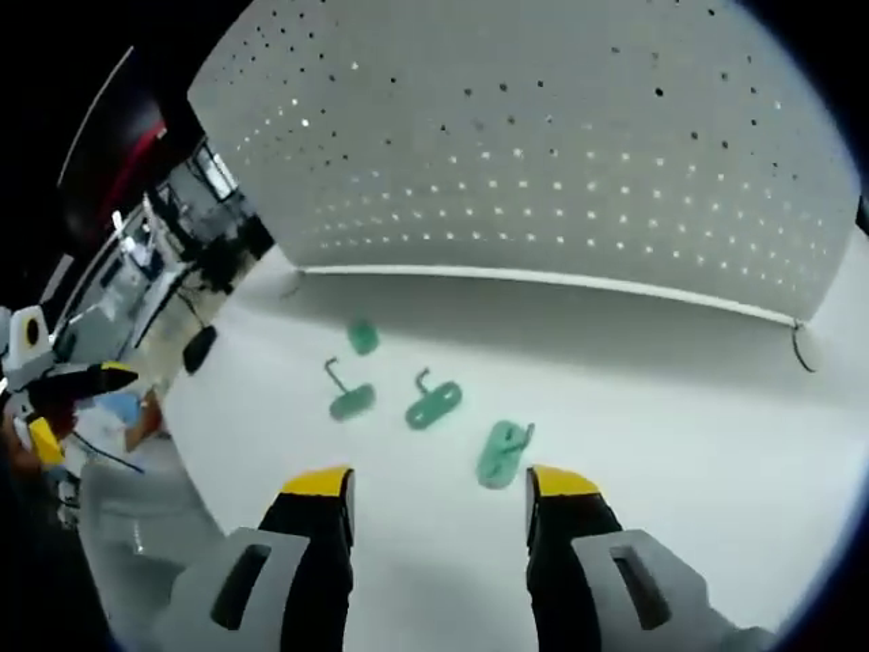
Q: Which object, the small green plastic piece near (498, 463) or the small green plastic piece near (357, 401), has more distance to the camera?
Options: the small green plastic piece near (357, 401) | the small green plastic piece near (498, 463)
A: the small green plastic piece near (357, 401)
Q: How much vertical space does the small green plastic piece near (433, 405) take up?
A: 0.7 inches
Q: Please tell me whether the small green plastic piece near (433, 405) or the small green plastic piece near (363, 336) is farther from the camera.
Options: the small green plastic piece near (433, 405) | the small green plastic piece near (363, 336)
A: the small green plastic piece near (363, 336)
